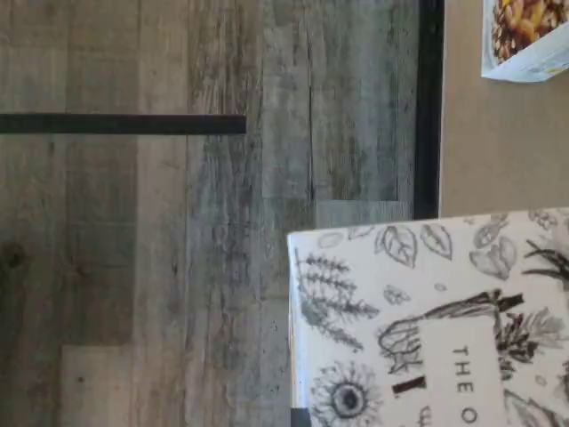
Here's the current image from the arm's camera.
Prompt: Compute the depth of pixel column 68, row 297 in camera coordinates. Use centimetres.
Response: 50.4

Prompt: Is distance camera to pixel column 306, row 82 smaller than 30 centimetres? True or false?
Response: False

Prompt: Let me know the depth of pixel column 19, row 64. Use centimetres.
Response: 50.6

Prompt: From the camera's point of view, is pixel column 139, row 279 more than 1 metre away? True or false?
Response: False

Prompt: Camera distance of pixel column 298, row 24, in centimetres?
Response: 52.7

